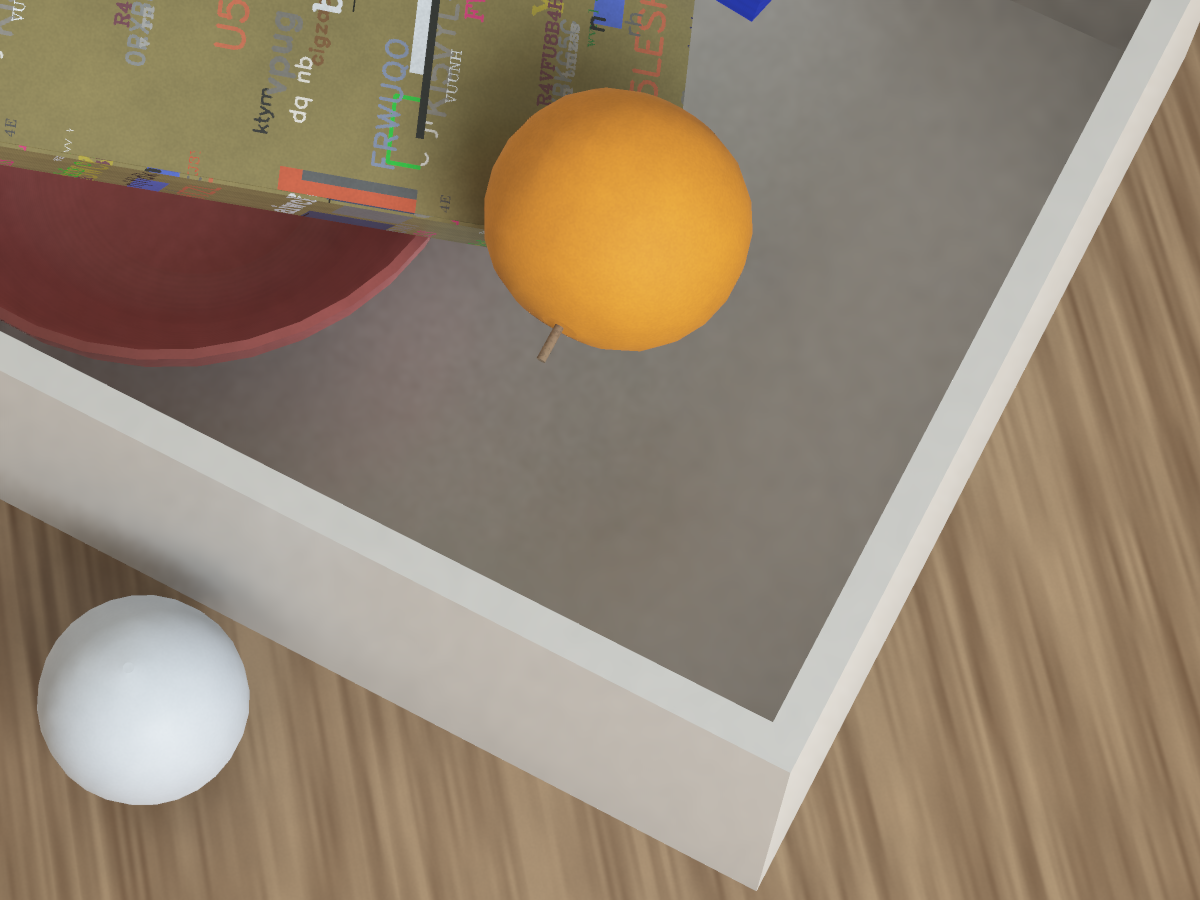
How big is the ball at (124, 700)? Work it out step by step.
True size ≈ 5.6 cm
Edges: (37, 700), (248, 700)
Size in the image = 248 - 37 = 211 px
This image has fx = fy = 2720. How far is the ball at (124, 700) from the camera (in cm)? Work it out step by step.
Depth = focal length * true size / size in the image = 2720 * 5.6 / 211 = 72.2 cm
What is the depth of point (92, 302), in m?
0.797
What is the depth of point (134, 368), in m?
0.803
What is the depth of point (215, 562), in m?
0.731
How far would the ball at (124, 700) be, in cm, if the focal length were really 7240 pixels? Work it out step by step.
Depth = focal length * true size / size in the image = 7240 * 5.6 / 211 = 192.2 cm
